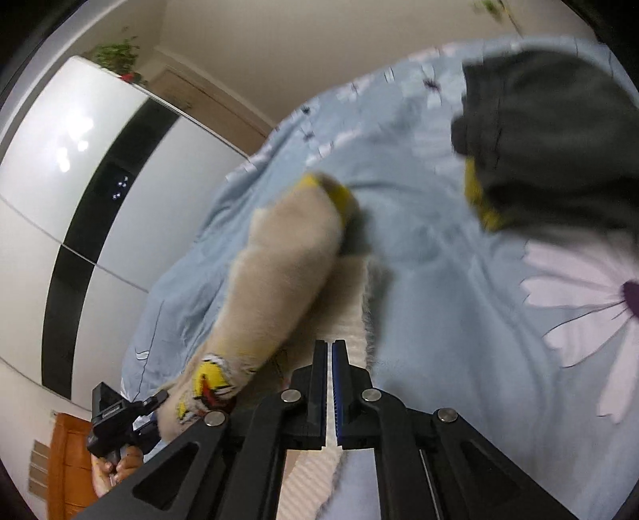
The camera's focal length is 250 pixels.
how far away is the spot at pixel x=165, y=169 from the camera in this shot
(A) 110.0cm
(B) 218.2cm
(A)
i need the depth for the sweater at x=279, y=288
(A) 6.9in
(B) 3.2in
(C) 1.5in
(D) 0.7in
(A)
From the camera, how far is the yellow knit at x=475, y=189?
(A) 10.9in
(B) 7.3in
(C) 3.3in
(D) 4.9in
(B)
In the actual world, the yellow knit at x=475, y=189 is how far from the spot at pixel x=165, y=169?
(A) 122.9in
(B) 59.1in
(B)
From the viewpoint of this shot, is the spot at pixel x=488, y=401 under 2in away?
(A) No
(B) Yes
(A)
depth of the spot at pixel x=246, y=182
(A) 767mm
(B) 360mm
(A)
